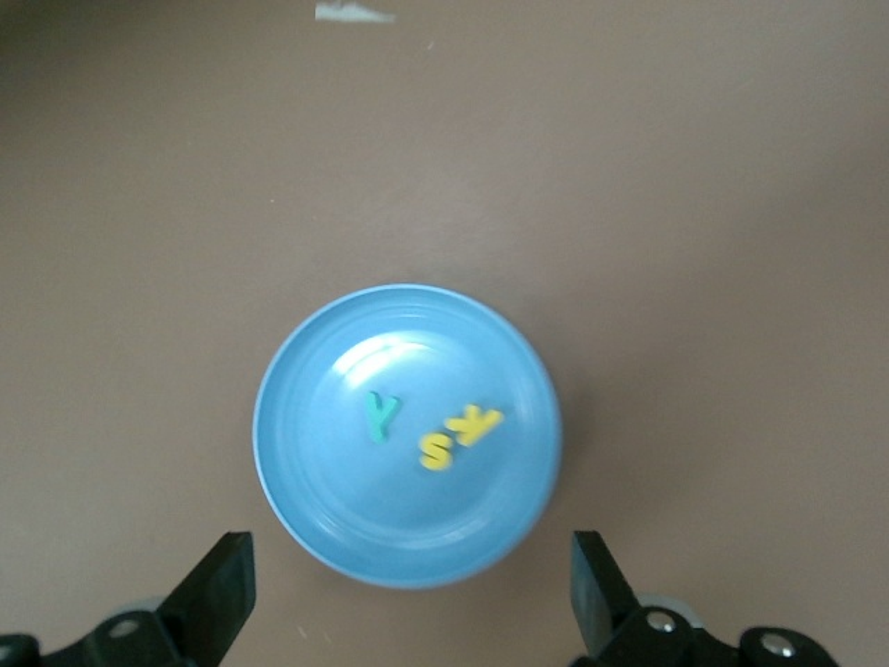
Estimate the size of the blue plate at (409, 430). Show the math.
Actual size: about 19.8 cm
Edge pixels: (254, 436), (560, 436)
Apparent size = 560 - 254 = 306 px
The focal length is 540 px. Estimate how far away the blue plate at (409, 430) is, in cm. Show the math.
Distance = focal length * actual size / apparent size = 540 * 19.8 / 306 = 34.9 cm
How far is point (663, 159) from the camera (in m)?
0.363
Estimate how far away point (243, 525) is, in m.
0.375
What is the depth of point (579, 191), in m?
0.364
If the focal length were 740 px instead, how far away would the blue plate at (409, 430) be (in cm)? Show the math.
Distance = focal length * actual size / apparent size = 740 * 19.8 / 306 = 47.9 cm
